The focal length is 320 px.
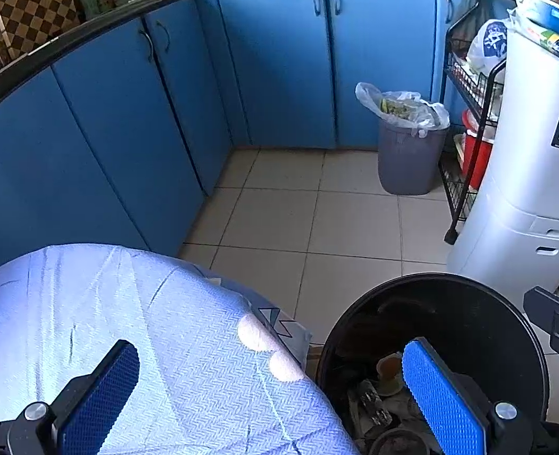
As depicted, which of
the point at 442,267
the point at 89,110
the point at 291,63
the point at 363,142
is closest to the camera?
the point at 89,110

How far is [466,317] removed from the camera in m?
0.30

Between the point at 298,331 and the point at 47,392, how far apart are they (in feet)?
0.98

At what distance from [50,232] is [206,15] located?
36.47 inches

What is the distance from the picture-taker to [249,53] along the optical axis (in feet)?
3.53

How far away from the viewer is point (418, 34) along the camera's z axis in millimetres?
898

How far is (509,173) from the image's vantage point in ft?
1.75

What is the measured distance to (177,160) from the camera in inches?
38.53

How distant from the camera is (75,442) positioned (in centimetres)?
5.5

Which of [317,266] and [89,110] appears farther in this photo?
[317,266]

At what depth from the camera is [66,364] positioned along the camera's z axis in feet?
0.63

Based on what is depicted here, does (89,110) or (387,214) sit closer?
(89,110)

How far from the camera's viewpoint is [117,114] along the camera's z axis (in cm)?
68.2

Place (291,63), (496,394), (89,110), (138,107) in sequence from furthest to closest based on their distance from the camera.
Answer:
1. (291,63)
2. (138,107)
3. (89,110)
4. (496,394)

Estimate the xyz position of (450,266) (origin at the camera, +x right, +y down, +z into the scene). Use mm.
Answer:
(512, 106, 867)

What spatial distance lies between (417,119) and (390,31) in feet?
1.08

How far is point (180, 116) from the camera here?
3.156 ft

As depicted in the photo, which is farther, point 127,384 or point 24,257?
point 24,257

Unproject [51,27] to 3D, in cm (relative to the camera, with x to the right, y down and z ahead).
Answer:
(-74.5, -69.6, 72.1)

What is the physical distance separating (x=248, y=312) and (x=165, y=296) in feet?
0.21

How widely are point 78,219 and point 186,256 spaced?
19.26 inches

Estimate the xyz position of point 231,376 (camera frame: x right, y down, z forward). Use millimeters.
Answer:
(-29, 90, 180)

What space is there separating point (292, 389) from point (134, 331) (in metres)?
0.12
